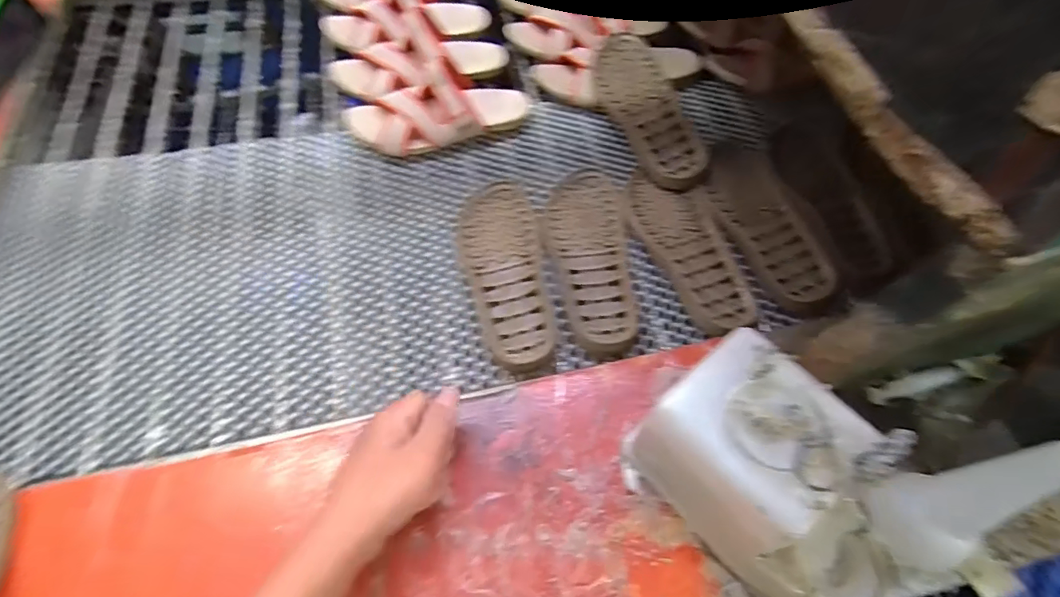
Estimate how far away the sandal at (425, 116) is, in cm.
64.5
